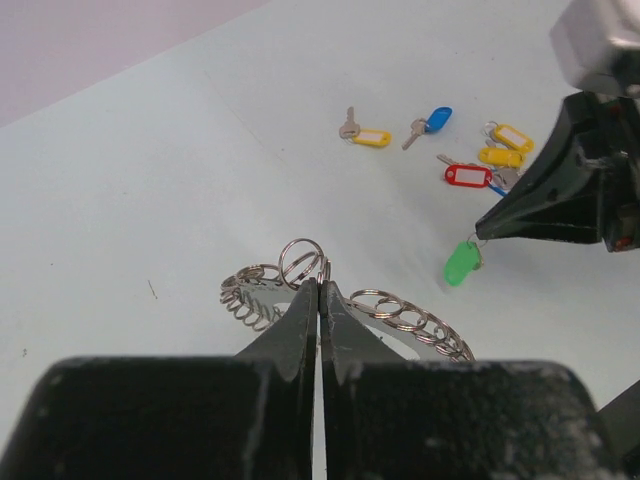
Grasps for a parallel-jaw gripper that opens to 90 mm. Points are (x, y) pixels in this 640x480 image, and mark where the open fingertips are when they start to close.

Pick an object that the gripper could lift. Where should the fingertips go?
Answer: [[438, 171], [498, 182]]

